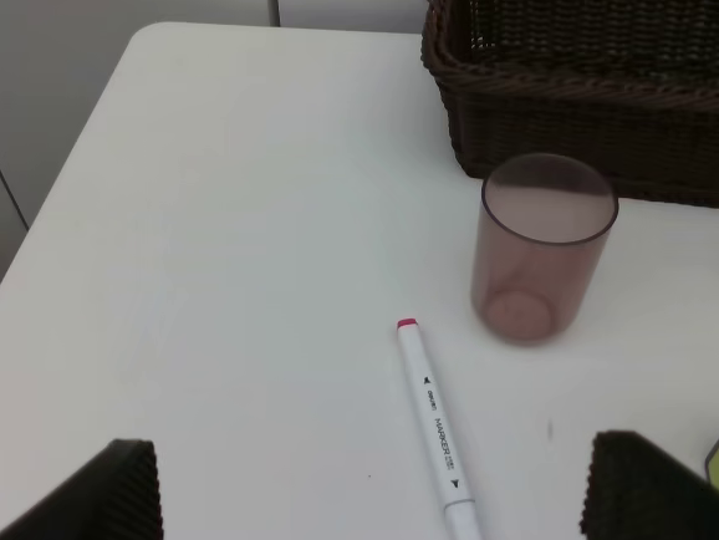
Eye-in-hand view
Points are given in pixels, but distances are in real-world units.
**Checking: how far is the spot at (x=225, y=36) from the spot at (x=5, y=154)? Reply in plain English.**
A string stretched from the spot at (x=225, y=36) to the spot at (x=5, y=154) would measure 347 millimetres.

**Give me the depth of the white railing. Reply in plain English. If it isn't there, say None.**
None

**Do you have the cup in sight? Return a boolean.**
true

